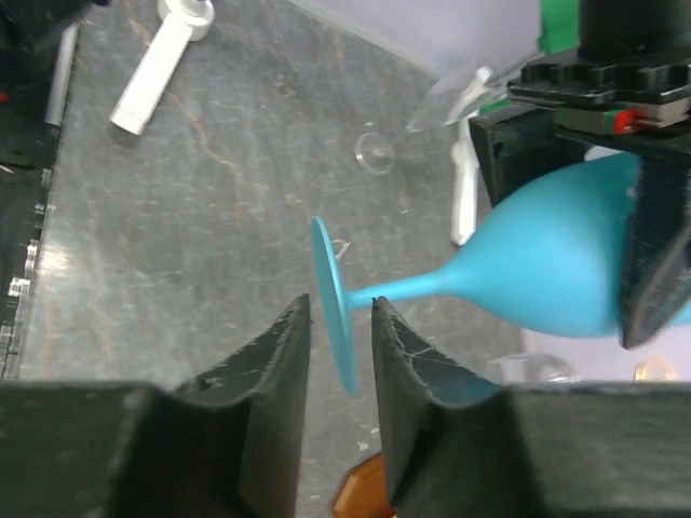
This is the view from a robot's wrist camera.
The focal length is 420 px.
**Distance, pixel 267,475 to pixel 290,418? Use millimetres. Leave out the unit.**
24

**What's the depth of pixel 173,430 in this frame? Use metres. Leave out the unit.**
0.037

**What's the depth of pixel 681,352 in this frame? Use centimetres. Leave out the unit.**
54.7

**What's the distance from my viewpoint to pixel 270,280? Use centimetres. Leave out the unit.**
49.0

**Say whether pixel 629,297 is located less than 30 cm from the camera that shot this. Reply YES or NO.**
YES.

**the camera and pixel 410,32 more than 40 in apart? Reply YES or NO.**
NO.

